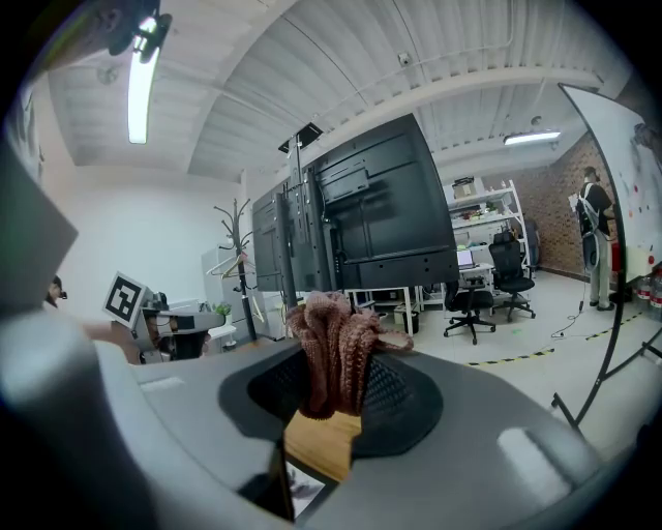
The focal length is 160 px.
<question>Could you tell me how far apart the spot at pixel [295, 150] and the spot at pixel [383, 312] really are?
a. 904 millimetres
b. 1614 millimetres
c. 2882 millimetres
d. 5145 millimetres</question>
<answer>c.</answer>
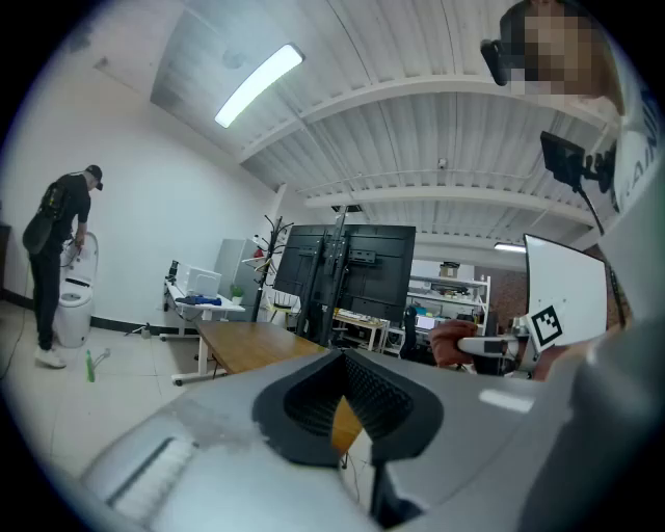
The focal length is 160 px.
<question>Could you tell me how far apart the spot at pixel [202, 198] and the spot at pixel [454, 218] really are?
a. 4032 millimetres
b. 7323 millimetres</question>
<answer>a.</answer>
